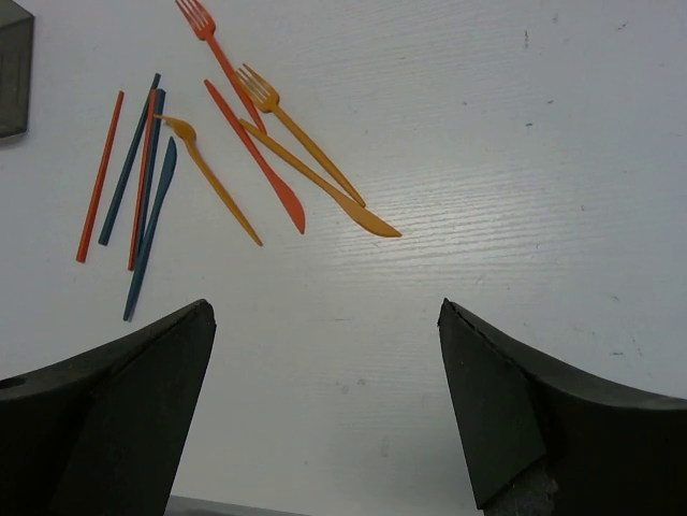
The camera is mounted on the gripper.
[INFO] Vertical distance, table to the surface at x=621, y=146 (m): 0.000
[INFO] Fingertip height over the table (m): 0.187
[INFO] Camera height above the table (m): 0.328
